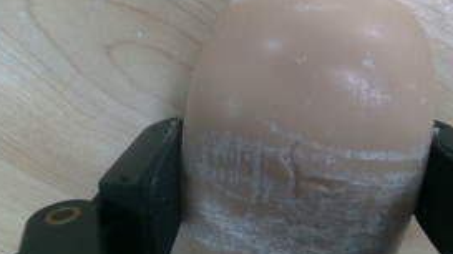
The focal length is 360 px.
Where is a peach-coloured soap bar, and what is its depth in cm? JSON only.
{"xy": [311, 110], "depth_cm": 6.6}
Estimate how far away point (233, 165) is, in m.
0.071
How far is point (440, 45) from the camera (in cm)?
9.3
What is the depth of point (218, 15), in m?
0.089
